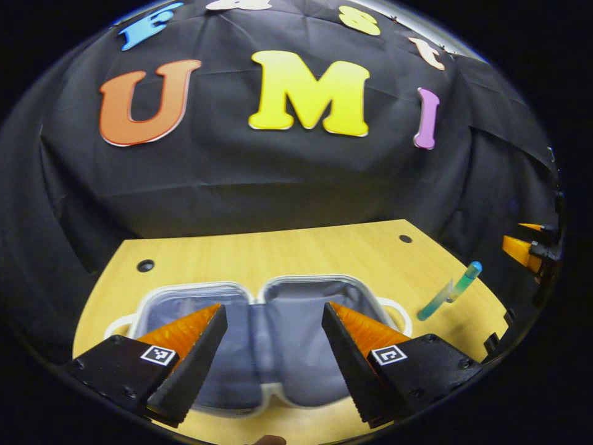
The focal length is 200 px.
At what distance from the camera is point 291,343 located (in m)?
0.259

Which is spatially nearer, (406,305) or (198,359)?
(198,359)

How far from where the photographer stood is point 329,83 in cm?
38.7

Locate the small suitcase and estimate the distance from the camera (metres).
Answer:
(256,321), 0.253 metres

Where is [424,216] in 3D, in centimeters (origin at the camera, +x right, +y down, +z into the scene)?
(58.3, -3.2, 75.5)

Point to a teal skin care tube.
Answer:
(450, 289)

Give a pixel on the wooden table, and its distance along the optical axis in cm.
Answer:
(280, 254), 49.3 cm

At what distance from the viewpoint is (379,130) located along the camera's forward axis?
1.623 ft

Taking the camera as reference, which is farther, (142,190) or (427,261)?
(427,261)

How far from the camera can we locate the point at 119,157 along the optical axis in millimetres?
310

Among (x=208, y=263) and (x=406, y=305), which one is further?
(x=208, y=263)

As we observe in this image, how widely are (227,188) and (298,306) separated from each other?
1.144 ft

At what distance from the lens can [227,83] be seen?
1.063ft

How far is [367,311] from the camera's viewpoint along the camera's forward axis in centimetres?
30.1

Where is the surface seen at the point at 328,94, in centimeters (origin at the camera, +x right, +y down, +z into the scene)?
(9.2, -37.6, 40.3)

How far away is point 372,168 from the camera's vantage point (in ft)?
1.824

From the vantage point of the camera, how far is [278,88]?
0.364 meters

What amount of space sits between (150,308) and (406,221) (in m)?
0.892

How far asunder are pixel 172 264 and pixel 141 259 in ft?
0.329

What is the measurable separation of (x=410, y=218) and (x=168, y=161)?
87.8 cm
